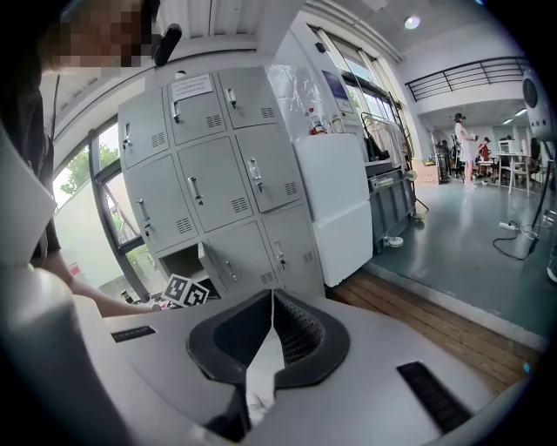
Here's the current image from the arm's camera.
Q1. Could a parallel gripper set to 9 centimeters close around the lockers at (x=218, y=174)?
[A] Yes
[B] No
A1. [B]

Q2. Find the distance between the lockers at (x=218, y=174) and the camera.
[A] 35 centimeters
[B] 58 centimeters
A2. [B]

